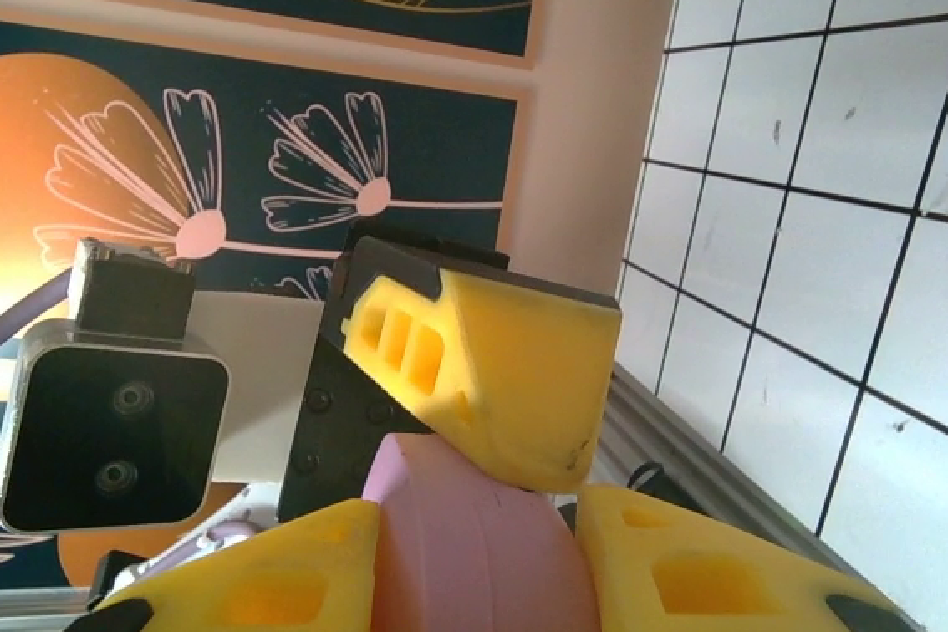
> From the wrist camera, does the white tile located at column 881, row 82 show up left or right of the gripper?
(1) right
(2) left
(1) right
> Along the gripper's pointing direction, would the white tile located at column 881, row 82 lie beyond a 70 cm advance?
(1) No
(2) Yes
(1) No
